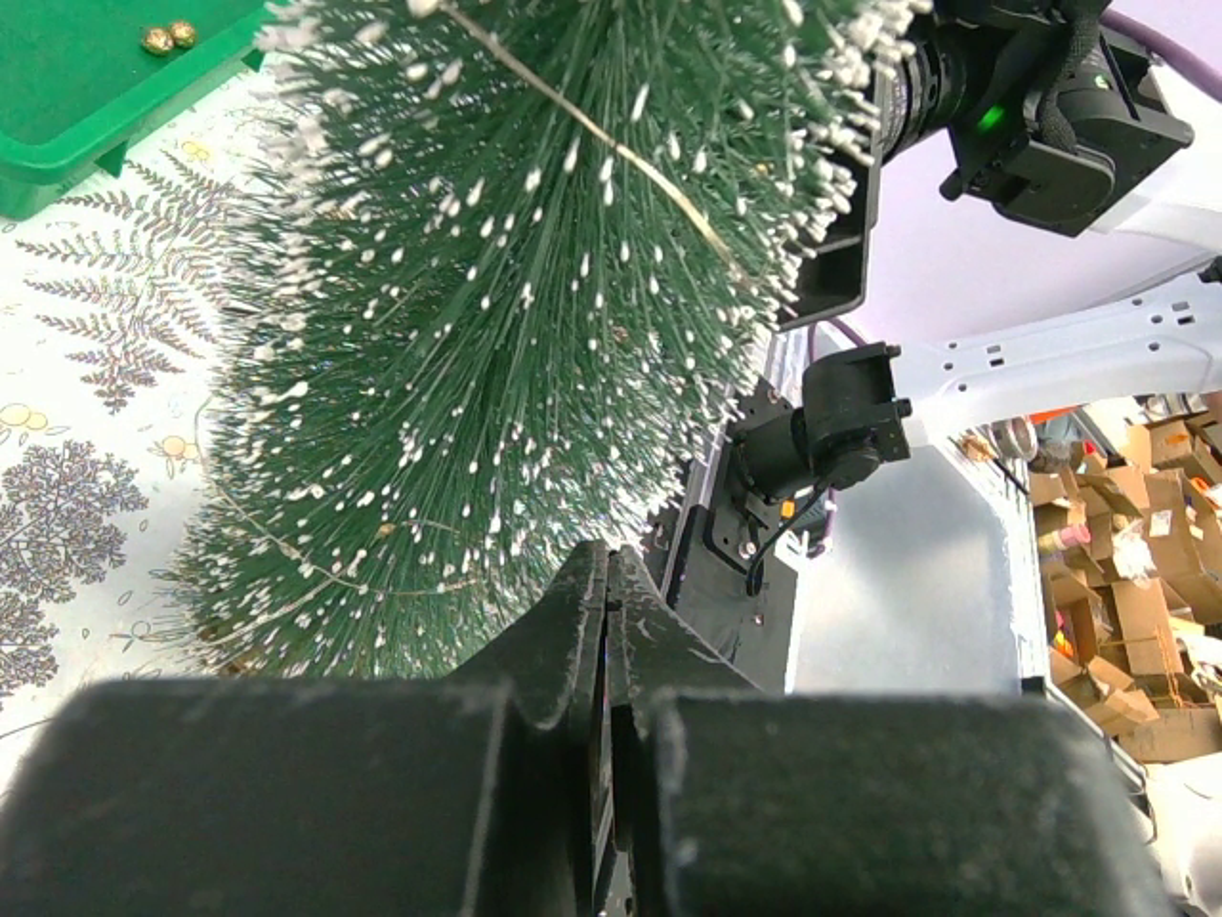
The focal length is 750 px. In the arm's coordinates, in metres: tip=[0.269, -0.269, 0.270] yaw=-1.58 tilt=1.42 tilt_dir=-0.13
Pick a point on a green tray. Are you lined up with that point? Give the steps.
Green tray: at (83, 90)
Spot straight below the gripper: (241, 733)
Error right in the picture ≈ -0.154 m
Error up in the picture ≈ 0.295 m
Picture right, in the arm's axes = (cos(yaw), sin(yaw)) = (cos(-1.58), sin(-1.58)) = (-0.009, -1.000)
Picture up, in the arm's axes = (-sin(yaw), cos(yaw)) = (1.000, -0.009)
Move = error right · picture right + error up · picture up = -0.154 · (-0.009, -1.000) + 0.295 · (1.000, -0.009) = (0.296, 0.151) m
Target = tip + move = (0.269, -0.269) + (0.296, 0.151) = (0.565, -0.118) m
Distance to move = √(0.296² + 0.151²) = 0.332 m
Lined up (within 0.02 m)? 0.332 ≥ 0.02, so no
